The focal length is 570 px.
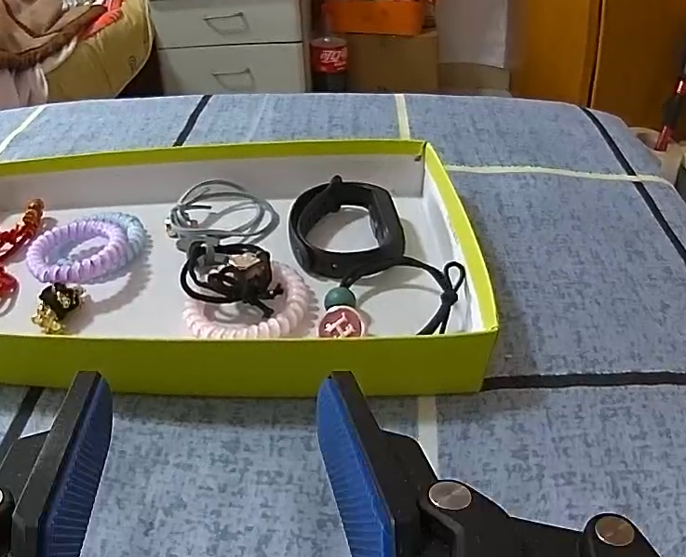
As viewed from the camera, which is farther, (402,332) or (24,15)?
(24,15)

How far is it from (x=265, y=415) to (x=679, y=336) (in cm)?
19.1

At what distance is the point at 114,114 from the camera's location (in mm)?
422

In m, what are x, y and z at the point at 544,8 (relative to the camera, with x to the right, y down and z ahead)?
(0.512, -0.616, 1.202)

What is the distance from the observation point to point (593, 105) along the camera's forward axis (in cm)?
102.3

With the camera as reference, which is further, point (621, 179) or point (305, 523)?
point (621, 179)

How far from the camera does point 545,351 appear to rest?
232 mm

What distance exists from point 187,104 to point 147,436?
0.313 m

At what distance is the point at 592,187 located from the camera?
1.098ft

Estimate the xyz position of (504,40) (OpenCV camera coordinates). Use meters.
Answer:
(0.562, -0.753, 1.716)

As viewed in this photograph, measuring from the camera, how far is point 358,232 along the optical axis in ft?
0.963

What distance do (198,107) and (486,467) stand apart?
1.146 ft

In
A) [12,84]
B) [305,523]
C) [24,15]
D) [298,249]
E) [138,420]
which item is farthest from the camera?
[24,15]

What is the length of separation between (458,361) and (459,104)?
10.92 inches

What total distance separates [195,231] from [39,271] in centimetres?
8.0

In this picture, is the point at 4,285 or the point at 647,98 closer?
the point at 4,285

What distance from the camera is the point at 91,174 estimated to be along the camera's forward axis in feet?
1.010

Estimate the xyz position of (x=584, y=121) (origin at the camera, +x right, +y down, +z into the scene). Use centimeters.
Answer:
(19.1, -11.5, 40.4)

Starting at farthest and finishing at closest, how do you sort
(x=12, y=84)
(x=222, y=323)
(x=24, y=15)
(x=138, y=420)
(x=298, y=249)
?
(x=24, y=15) → (x=12, y=84) → (x=298, y=249) → (x=222, y=323) → (x=138, y=420)

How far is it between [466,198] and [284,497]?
20.7 cm

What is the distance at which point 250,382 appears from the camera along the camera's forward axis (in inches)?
8.03

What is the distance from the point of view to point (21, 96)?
849mm

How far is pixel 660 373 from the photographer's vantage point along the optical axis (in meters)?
0.218
